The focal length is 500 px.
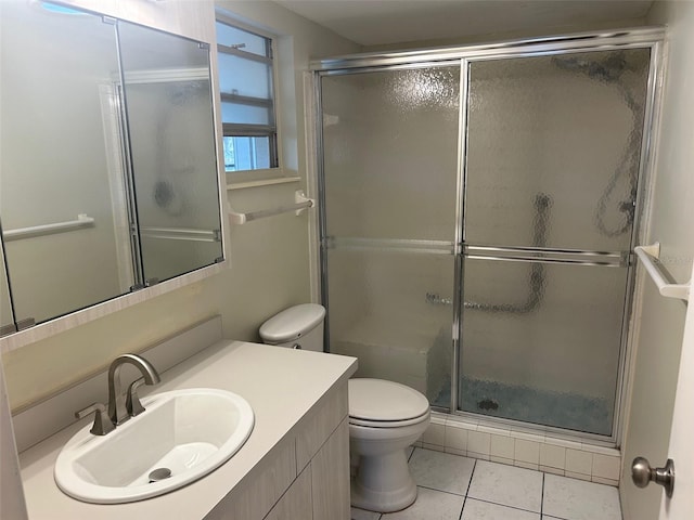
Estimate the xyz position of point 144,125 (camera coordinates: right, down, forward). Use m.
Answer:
(-0.60, -0.40, 1.49)

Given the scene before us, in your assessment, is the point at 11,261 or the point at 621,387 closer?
the point at 11,261

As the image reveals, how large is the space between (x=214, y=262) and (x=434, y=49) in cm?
144

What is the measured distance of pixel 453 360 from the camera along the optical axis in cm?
262

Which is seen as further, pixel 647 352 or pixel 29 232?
pixel 647 352

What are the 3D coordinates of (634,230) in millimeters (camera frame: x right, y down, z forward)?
(1242, -129, 2174)

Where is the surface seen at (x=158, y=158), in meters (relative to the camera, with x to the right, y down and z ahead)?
(-0.58, -0.31, 1.55)

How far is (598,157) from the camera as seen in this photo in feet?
7.23

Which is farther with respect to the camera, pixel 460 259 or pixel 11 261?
pixel 460 259

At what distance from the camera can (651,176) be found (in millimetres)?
2088

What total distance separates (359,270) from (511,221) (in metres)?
0.84

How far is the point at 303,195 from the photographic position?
256 centimetres

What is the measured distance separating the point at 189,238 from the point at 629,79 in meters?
1.88

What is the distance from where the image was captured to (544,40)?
7.01ft

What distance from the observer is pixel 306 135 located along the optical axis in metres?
2.58

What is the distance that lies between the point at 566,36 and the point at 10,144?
2.05 meters

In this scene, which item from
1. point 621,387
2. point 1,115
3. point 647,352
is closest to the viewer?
point 1,115

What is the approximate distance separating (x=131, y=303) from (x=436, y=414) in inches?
71.3

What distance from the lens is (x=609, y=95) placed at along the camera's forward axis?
2.14m

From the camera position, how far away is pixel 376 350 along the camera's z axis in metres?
2.81

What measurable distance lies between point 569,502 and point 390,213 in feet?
5.15

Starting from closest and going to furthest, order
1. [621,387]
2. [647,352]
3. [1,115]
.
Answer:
[1,115]
[647,352]
[621,387]

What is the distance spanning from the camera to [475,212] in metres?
2.44
